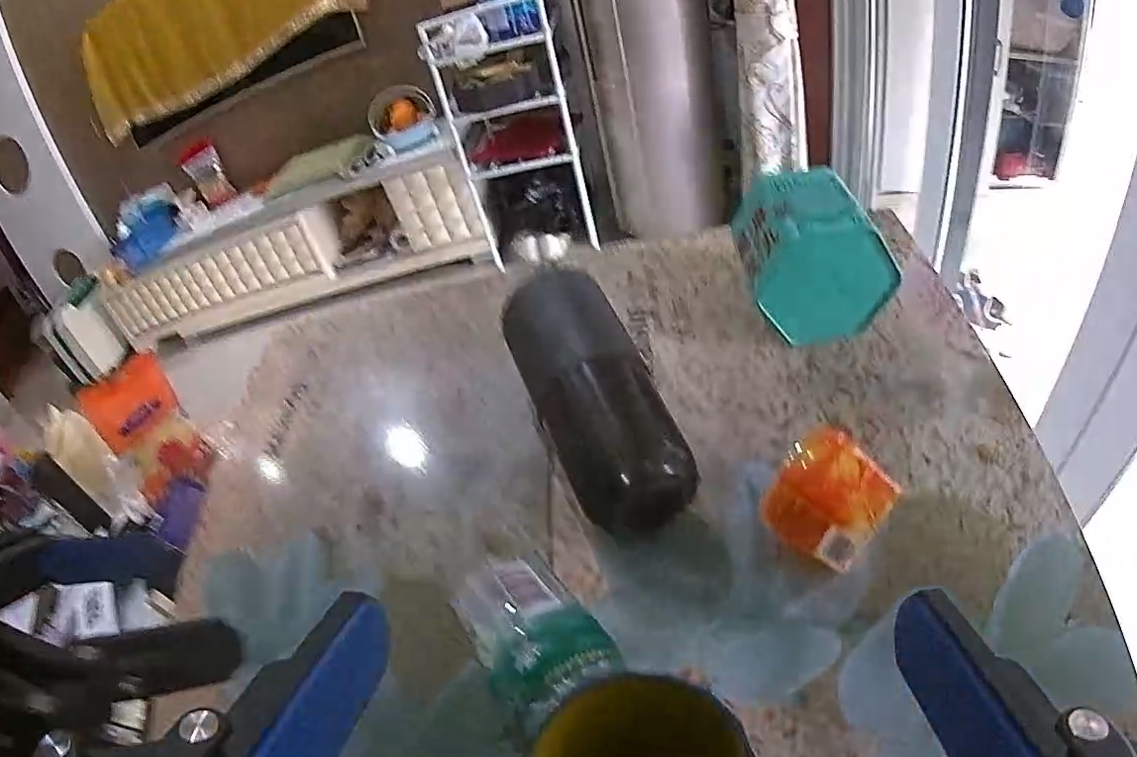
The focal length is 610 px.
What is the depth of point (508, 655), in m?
0.25
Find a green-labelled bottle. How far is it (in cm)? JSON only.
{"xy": [542, 640], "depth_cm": 25.4}
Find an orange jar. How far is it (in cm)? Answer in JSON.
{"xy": [829, 492], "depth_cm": 28.4}
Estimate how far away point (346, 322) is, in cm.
54.5
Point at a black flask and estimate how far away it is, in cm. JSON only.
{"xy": [601, 403], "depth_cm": 33.2}
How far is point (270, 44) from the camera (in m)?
1.38
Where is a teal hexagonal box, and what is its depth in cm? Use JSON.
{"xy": [809, 254], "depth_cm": 37.2}
